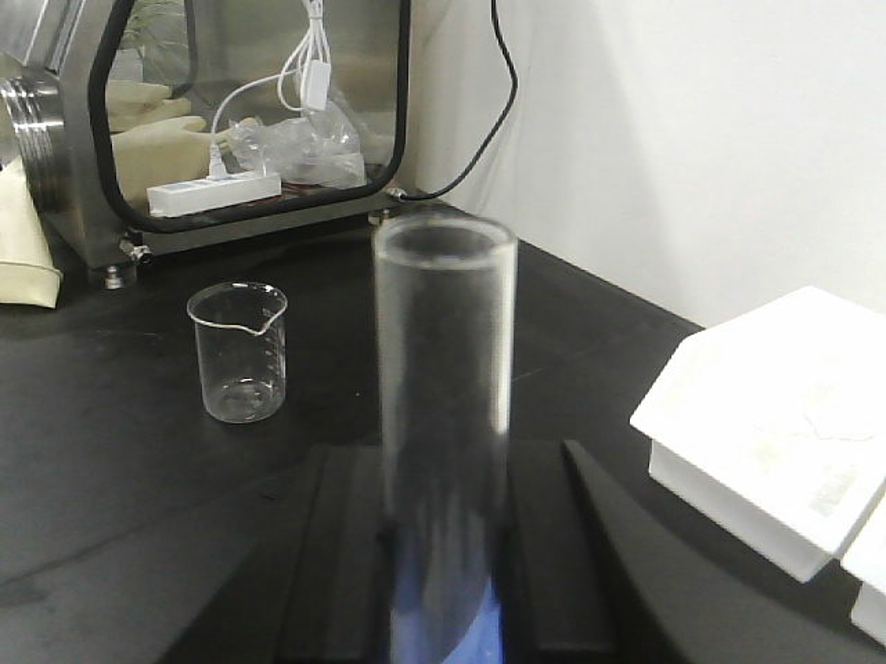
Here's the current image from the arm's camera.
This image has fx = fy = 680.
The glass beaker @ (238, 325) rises 11.8cm from the table.
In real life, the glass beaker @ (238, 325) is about 11.8cm long.
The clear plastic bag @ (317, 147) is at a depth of 91.6cm.
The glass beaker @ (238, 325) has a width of 7.0cm.
